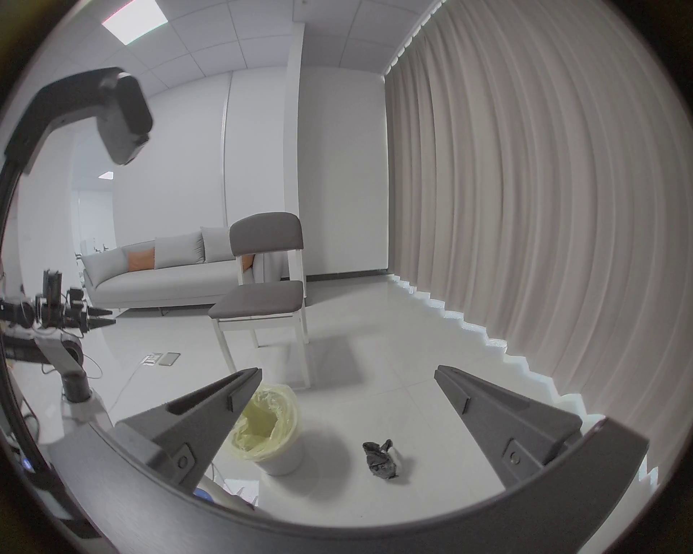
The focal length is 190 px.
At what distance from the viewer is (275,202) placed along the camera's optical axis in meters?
2.026

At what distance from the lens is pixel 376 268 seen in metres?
2.539

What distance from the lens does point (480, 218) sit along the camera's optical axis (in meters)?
1.023

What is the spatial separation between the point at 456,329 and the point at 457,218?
814 millimetres

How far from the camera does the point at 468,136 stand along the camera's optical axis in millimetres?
990

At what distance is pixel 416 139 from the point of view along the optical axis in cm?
153.6

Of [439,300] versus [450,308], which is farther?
[439,300]

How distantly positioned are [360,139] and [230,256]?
208.4cm

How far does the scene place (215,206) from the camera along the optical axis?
1.895 m

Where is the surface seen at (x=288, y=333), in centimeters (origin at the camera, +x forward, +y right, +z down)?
(126.6, -40.7, 39.9)

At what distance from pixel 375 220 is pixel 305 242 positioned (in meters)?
0.928

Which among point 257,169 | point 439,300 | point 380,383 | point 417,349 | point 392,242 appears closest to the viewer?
point 380,383

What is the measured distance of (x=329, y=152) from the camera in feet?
6.554

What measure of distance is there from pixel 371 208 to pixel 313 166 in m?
0.895

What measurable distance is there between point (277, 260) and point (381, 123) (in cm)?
220.7

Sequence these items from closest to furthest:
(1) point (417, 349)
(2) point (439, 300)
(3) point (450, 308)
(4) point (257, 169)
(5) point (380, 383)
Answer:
(5) point (380, 383)
(1) point (417, 349)
(3) point (450, 308)
(2) point (439, 300)
(4) point (257, 169)

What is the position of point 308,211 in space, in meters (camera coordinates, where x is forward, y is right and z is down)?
(2.147, -0.450, -0.790)

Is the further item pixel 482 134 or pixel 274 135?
pixel 274 135

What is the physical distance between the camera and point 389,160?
6.948 ft

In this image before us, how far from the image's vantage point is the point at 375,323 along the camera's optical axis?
1.371 m

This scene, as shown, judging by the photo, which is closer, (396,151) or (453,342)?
(453,342)

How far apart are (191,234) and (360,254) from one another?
209.0 cm

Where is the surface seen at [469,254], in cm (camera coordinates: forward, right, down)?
(121.7, 90.9, -17.2)
